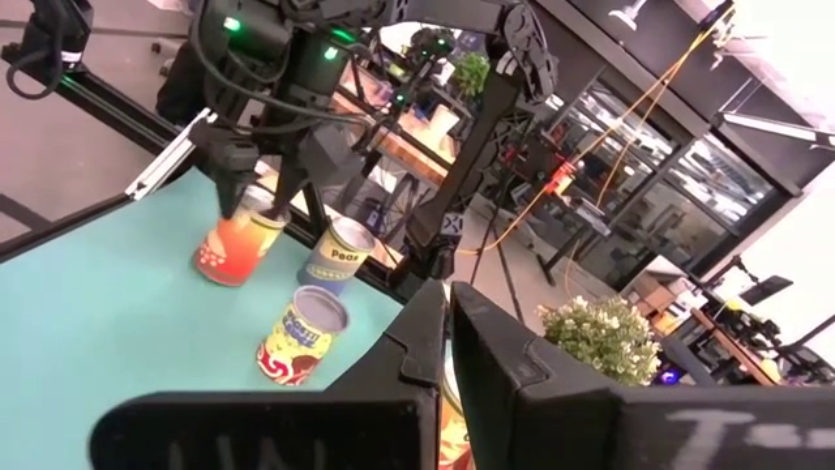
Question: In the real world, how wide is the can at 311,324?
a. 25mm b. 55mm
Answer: b.

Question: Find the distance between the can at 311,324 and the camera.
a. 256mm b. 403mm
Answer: b.

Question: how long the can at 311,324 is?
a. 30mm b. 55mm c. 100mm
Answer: c.

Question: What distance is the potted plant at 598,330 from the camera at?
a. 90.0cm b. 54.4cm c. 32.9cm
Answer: b.

